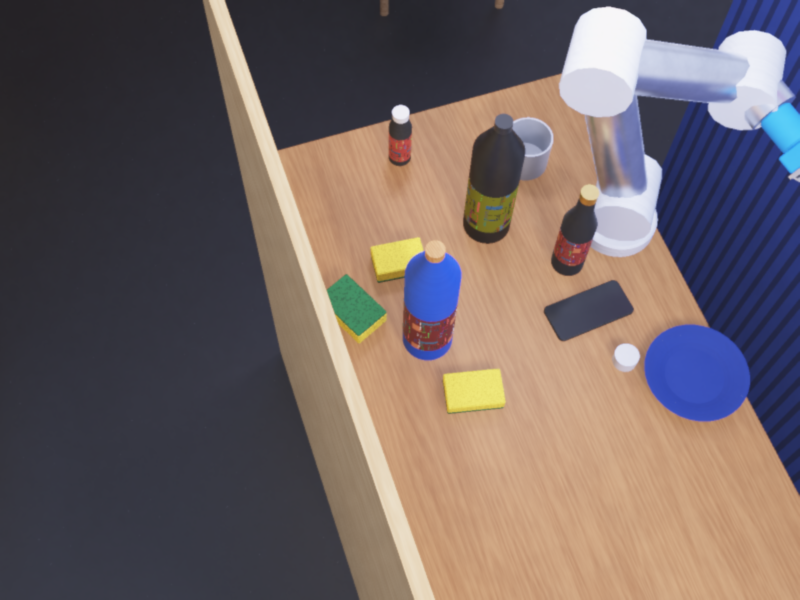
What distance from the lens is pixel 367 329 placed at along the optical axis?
1.75 m

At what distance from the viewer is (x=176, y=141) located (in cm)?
307.4

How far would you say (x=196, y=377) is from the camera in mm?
2726

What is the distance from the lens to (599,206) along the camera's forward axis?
5.756 ft

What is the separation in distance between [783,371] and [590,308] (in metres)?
0.73

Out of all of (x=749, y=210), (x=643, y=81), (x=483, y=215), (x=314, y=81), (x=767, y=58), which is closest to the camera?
(x=643, y=81)

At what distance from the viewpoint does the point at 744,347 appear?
242.6cm

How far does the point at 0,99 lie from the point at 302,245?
7.397 feet

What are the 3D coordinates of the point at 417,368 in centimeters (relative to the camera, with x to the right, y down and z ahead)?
(3.0, 11.8, 174.9)

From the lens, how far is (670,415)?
1717mm

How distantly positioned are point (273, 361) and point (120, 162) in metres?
0.81

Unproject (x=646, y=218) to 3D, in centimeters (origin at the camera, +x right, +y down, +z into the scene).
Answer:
(42.3, -14.0, 174.1)

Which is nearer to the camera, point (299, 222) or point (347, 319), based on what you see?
point (299, 222)

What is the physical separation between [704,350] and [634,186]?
0.31m

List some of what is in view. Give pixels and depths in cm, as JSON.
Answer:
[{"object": "cap", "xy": [625, 357], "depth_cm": 173.7}, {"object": "plate", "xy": [697, 373], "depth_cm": 174.8}]

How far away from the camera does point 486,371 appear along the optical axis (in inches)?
67.68

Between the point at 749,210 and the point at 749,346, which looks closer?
the point at 749,210

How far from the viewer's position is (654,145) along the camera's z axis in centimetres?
309.4
